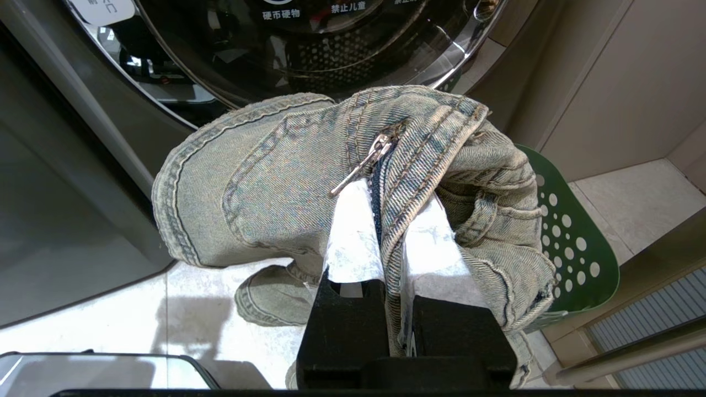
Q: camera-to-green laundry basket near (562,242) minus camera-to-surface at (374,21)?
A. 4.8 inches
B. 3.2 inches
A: A
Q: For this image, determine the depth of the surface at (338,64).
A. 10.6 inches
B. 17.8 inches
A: B
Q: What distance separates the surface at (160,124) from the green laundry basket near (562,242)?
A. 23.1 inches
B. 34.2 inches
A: A
